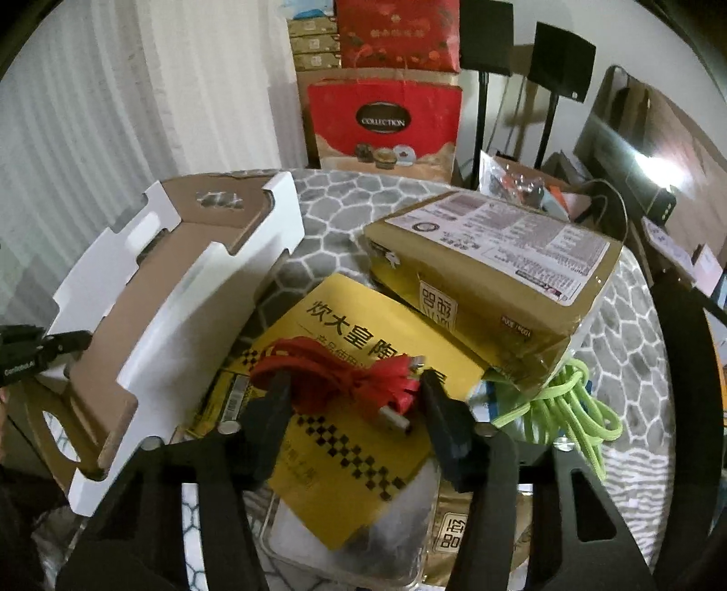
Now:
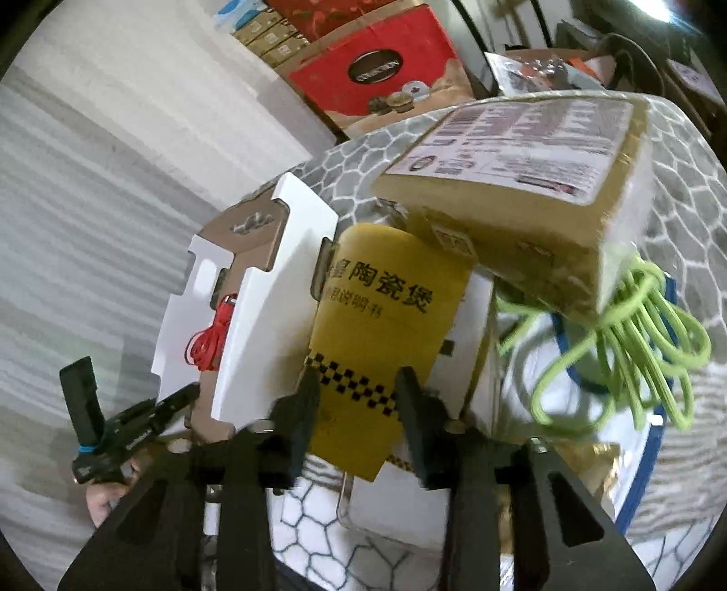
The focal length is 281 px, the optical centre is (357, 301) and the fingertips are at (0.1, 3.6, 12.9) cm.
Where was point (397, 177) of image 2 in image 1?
[399, 229]
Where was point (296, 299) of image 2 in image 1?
[241, 296]
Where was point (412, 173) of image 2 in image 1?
[415, 232]
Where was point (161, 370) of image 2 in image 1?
[64, 304]
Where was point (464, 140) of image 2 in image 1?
[465, 222]
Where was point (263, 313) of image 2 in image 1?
[213, 295]
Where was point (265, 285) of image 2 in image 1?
[225, 268]
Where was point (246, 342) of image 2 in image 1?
[186, 318]
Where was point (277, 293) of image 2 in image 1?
[232, 282]
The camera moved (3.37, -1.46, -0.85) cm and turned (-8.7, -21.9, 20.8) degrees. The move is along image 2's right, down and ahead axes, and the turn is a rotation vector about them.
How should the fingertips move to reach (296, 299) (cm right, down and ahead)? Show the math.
Match in image 1: (241, 296)
Lens distortion: small
Without the rotation = (241, 296) rotated by (8.7, 21.9, -20.8) degrees = (350, 276)
Disparity in x = 350 - 296 = 54 px
Pixels from centre = 350 - 357 = -7 px
Depth = (focal length * move right - pixels from centre * move ahead) / disparity = (281 * 3.37 - (-7) * (-0.85)) / 54 = (946.97 - 5.95) / 54 = 941.02 / 54 = 17.4 cm
Right of the camera = (x - centre x) * depth / focal length = (296 - 357) * 17.4 / 281 = -3.8 cm
Down from the camera = (y - centre y) * depth / focal length = (299 - 301) * 17.4 / 281 = -0.1 cm
From the fingertips = (right, down, depth) - fingertips = (-3.8, -0.1, 17.4) - (0.1, 3.6, 12.9) = (-3.9, -3.7, 4.5) cm
Between the fingers? no
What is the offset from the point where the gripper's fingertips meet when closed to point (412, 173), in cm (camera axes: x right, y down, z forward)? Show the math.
Match in image 1: (415, 232)
Lens distortion: small
Without the rotation = (415, 232) rotated by (8.7, 21.9, -20.8) degrees = (502, 128)
Disparity in x = 502 - 412 = 90 px
Pixels from centre = 502 - 357 = 145 px
Depth = (focal length * move right - pixels from centre * move ahead) / disparity = (281 * 3.37 - 145 * (-0.85)) / 90 = (946.97 - (-123.25)) / 90 = 1070.22 / 90 = 11.9 cm
Right of the camera ~ 2.6 cm
Down from the camera ~ -5.9 cm
From the fingertips = (right, down, depth) - fingertips = (2.6, -5.9, 11.9) - (0.1, 3.6, 12.9) = (2.5, -9.5, -1.0) cm
Between the fingers? no
